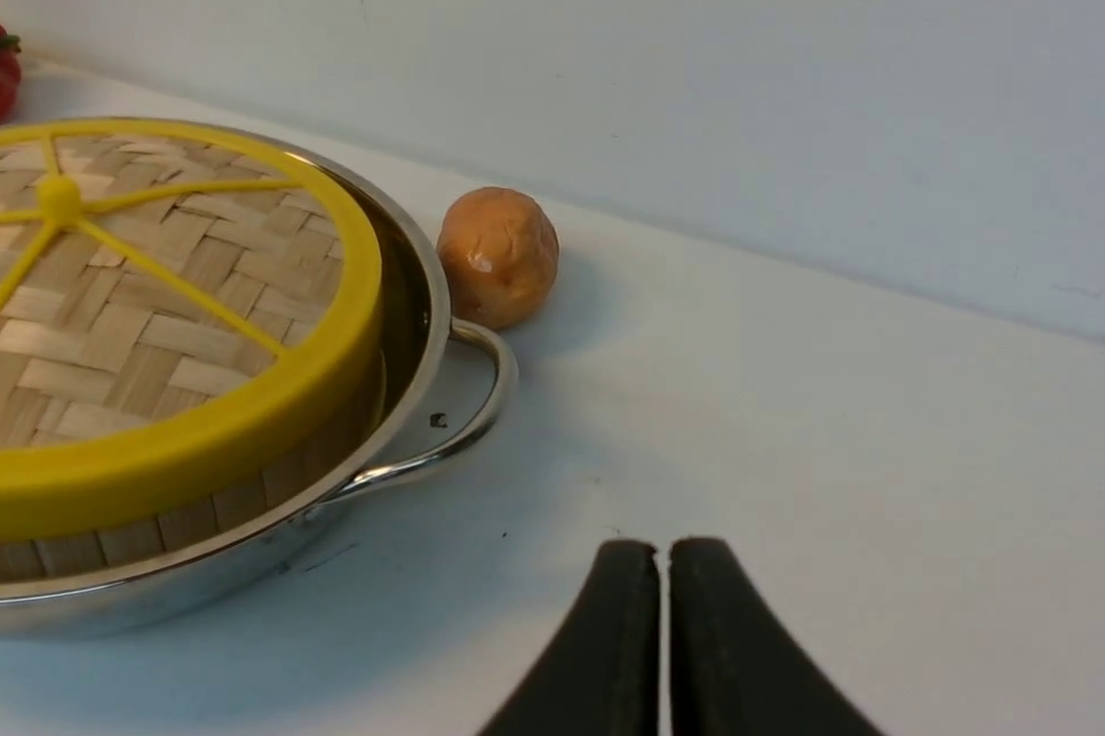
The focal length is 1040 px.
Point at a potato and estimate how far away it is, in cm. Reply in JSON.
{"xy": [497, 238], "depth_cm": 49.8}
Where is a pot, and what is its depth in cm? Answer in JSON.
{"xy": [120, 598], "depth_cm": 33.2}
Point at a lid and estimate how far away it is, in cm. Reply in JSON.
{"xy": [125, 343], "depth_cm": 35.2}
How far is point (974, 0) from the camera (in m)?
0.506
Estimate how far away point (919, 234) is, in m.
0.593
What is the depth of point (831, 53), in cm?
54.0
